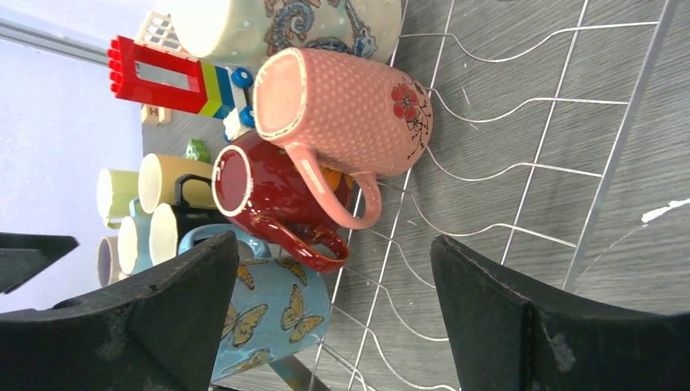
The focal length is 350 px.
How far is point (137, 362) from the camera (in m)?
0.077
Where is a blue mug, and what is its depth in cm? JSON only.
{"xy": [252, 248], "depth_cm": 34.8}
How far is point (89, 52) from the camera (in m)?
0.810
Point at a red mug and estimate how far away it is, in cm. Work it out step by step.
Location: (267, 203)
Edge pixels: (227, 146), (315, 269)
Size in the image = √((315 − 227)² + (269 − 146)²) = 151 px
True size ≈ 11.6 cm
Depth = focal length × true size ÷ size in the image = 350 × 11.6 ÷ 151 = 26.9 cm
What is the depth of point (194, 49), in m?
0.207
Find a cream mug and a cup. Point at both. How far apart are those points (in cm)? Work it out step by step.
Cream mug: at (231, 32), depth ≈ 19.3 cm
Cup: at (367, 142), depth ≈ 21.5 cm
Offset in the image plane ≈ 9.5 cm
Depth offset = 21.5 − 19.3 = 2.2 cm
Straight-line distance = √(offset in the image plane² + depth offset²) = √(9.5² + 2.2²) = 9.8 cm
